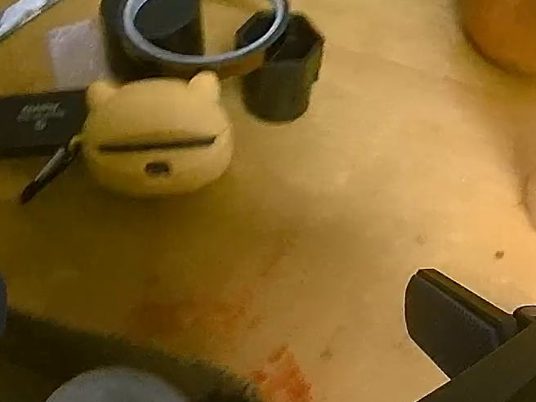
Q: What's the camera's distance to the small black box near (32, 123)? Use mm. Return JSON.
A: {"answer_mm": 313}
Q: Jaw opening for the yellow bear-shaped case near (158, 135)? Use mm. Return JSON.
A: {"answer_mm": 70}
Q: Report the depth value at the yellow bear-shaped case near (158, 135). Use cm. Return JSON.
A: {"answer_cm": 27.4}
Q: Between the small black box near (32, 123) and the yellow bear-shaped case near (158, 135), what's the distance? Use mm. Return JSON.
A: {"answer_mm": 81}
